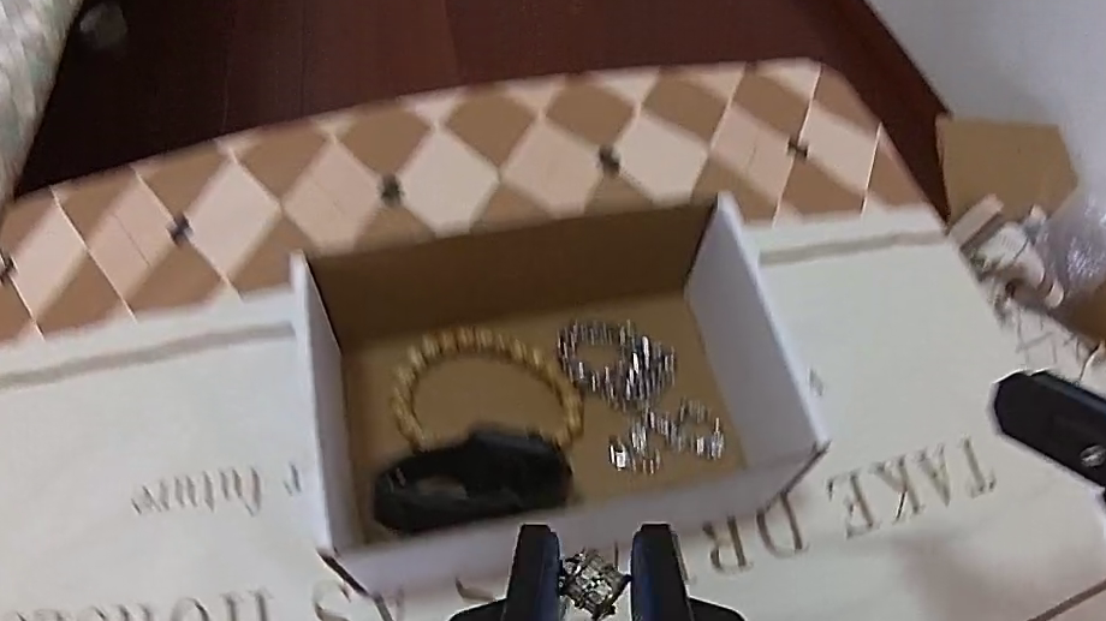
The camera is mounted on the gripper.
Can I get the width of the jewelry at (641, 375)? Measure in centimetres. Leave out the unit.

3.9

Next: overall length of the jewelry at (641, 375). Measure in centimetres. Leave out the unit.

5.6

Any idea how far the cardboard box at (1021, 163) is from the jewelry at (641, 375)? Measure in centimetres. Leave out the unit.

70.8

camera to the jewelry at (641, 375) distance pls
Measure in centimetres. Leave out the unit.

33.9

